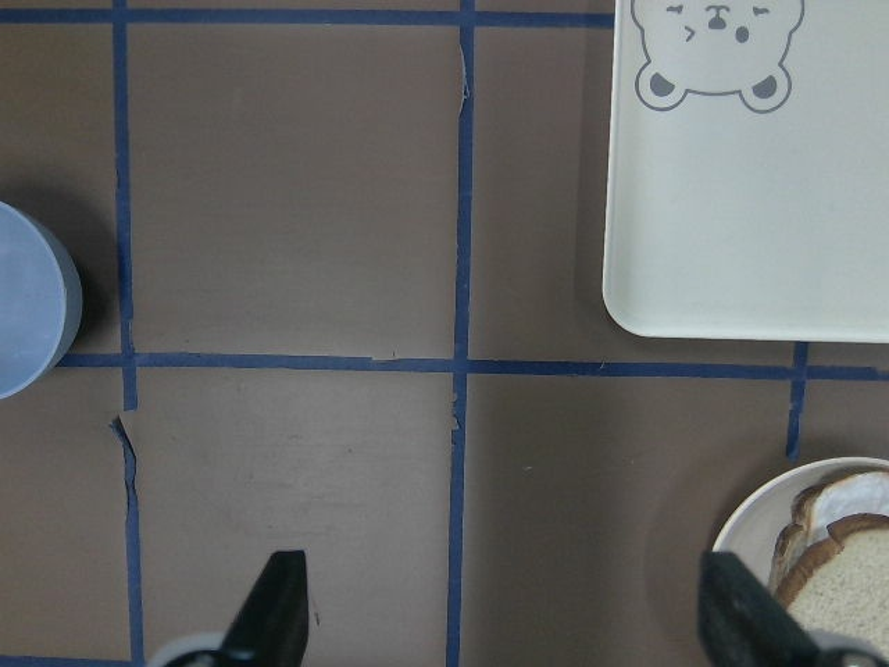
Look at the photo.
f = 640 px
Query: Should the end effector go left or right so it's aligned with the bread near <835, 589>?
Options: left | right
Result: right
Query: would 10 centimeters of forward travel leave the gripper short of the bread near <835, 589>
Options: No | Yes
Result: Yes
